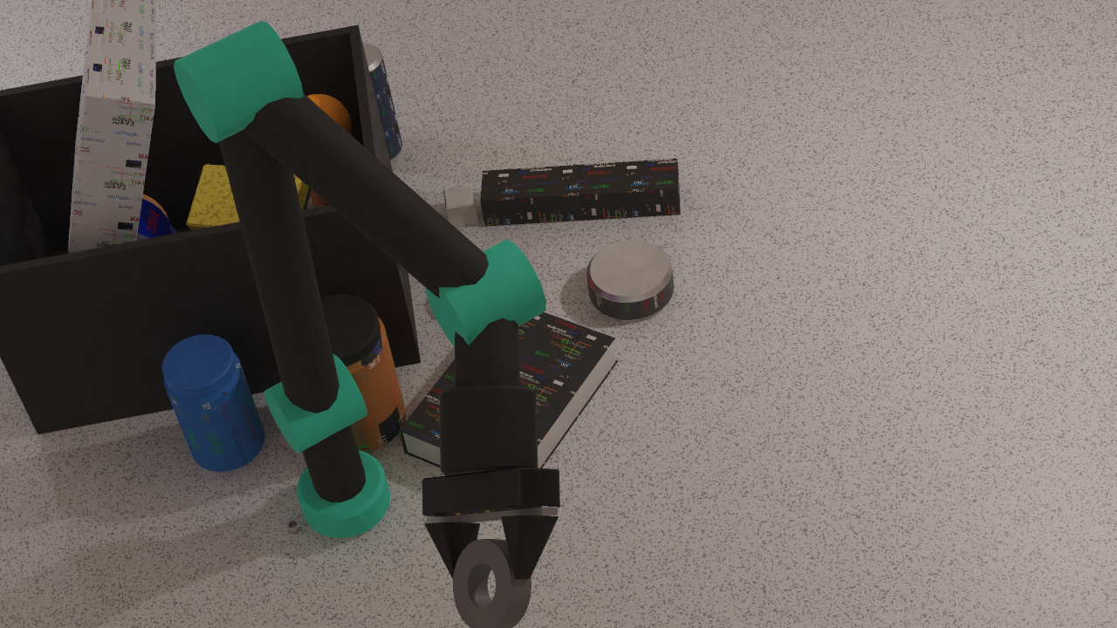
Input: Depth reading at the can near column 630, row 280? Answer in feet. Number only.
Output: 6.2
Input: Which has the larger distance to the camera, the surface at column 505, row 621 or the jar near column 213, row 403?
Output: jar near column 213, row 403
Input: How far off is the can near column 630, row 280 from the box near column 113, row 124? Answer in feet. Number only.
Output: 1.7
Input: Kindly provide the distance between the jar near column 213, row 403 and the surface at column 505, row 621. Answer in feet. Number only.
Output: 1.6
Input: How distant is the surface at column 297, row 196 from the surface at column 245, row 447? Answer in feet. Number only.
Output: 1.4
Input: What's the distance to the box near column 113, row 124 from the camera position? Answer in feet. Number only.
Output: 5.6
